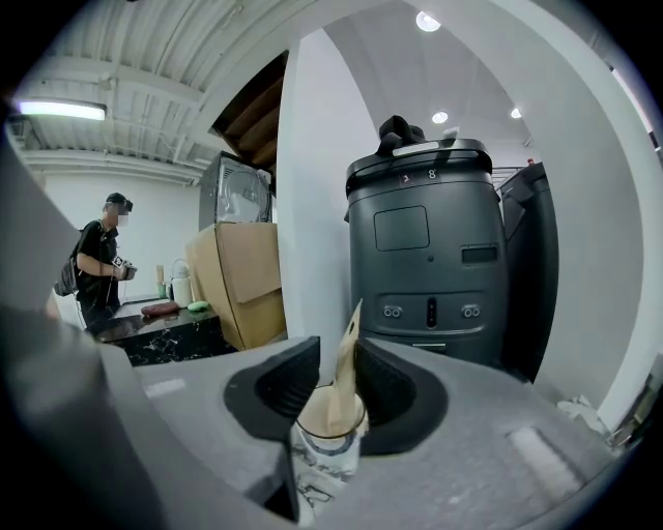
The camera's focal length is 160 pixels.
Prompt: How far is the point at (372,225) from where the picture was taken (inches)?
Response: 19.2

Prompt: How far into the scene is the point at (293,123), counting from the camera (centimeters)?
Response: 52.7

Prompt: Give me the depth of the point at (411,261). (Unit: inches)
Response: 16.8

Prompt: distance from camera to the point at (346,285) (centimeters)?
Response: 87.4

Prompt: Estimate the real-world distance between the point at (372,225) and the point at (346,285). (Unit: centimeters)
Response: 46.5

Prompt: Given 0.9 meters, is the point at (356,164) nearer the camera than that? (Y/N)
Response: Y

